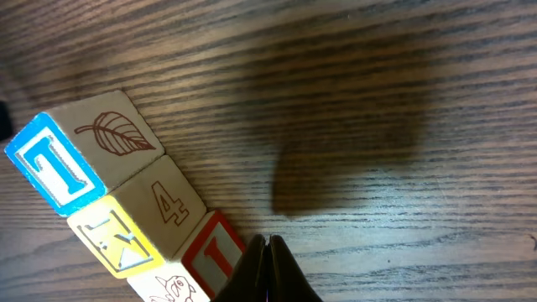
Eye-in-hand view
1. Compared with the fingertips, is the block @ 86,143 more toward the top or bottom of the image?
top
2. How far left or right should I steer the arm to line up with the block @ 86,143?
0.055 meters to the left
